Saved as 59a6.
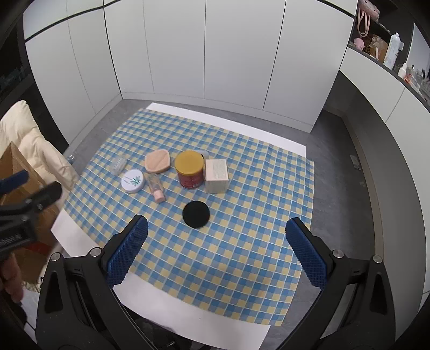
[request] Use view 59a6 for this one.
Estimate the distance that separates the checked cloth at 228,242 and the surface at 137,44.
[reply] About 142.2 cm
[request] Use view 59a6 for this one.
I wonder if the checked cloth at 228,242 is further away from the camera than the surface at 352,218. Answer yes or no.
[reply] No
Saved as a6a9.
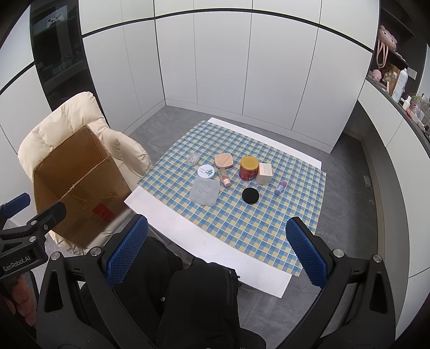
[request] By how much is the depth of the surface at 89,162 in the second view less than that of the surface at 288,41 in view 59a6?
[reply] 15.0 cm
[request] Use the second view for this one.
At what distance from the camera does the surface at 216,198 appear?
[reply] About 46.6 cm
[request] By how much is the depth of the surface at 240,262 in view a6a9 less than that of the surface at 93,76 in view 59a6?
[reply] 55.1 cm
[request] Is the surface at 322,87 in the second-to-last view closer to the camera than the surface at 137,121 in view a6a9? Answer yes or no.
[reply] Yes
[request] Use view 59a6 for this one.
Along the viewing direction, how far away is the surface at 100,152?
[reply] About 39.7 cm
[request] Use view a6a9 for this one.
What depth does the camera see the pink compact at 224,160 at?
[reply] About 56.8 cm
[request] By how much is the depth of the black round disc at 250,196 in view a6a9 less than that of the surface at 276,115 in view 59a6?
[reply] 67.9 cm
